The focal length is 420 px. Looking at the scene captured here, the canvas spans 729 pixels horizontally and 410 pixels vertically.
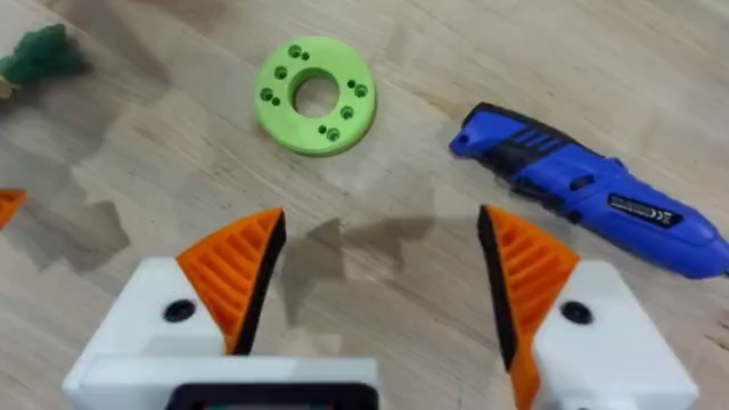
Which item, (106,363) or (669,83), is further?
(669,83)

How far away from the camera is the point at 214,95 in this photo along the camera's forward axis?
1.065 ft

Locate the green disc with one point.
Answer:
(316, 93)

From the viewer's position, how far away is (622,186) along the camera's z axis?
25.7 cm

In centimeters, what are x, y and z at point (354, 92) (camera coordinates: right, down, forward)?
(-1.1, -7.9, 30.8)

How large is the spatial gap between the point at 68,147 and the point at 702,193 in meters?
0.488

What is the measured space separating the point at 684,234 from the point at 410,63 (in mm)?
216

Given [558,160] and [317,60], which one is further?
[317,60]

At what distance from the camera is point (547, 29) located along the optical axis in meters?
0.328

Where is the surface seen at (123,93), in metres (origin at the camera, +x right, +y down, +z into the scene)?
(-0.192, -0.082, 0.325)

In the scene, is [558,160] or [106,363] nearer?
[106,363]

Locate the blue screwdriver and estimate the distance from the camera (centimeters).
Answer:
[592,187], 25.8 centimeters

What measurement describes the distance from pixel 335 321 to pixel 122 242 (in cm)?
17.3

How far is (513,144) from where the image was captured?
0.884 feet

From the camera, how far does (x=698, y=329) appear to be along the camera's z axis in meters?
0.310

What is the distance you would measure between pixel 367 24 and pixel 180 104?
0.159m

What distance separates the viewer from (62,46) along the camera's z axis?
1.023 feet

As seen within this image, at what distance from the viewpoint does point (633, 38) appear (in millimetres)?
327

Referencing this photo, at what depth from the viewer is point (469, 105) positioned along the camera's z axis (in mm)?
323
